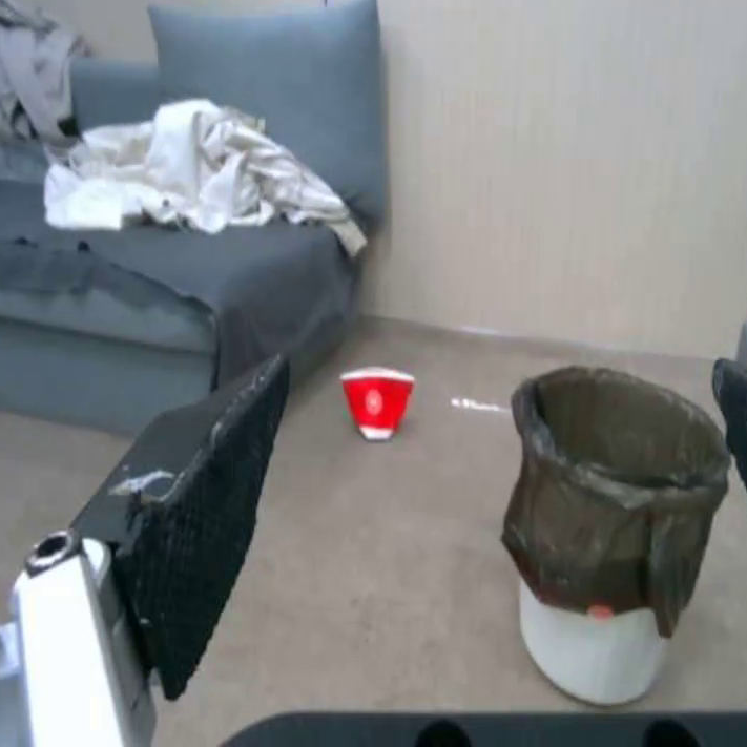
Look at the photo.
> In the real world, how wide is the bowl?
The bowl is roughly 12.3 cm across.
> how far apart the trash can and the bowl
The distance separating the trash can and the bowl is roughly 60.2 cm.
